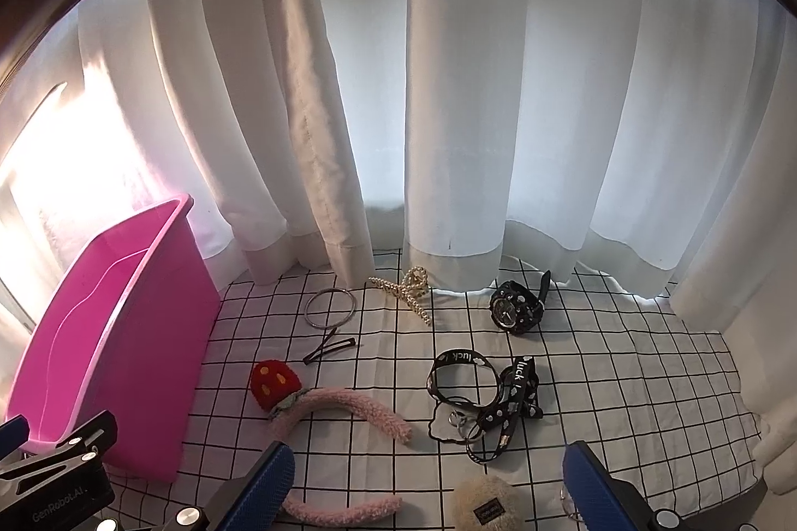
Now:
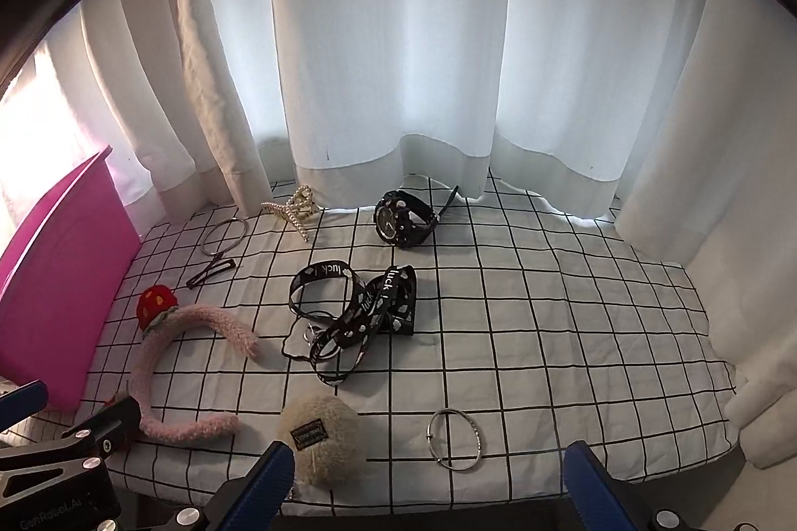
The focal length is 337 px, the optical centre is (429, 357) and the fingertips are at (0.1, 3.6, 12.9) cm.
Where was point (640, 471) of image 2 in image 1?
[696, 506]
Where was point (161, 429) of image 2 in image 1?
[319, 514]
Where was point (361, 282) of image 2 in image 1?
[497, 372]
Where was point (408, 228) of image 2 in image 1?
[526, 321]
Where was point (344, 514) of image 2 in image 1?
out of view
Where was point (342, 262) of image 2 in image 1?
[472, 350]
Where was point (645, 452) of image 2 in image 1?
[699, 492]
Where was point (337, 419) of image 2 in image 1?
[507, 496]
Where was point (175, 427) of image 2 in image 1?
[337, 511]
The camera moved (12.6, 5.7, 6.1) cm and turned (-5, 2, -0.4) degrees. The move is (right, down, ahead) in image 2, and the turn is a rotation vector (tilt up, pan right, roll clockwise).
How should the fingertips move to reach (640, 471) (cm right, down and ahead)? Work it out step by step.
In image 1: (696, 506)
Lens distortion: too large to triangulate
Depth ≈ 25.3 cm
Right of the camera ≈ 19.4 cm
Down from the camera ≈ 10.5 cm
From the fingertips = (right, down, depth) − fingertips = (19.4, 10.5, 25.3) − (0.1, 3.6, 12.9) = (19.3, 6.9, 12.4) cm
Between the fingers? no
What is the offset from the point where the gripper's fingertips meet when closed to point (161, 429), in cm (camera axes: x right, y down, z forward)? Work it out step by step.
In image 1: (319, 514)
Lens distortion: too large to triangulate
Depth ≈ 22.4 cm
Right of the camera ≈ -23.8 cm
Down from the camera ≈ 6.4 cm
From the fingertips = (right, down, depth) − fingertips = (-23.8, 6.4, 22.4) − (0.1, 3.6, 12.9) = (-23.9, 2.8, 9.5) cm
Between the fingers? no
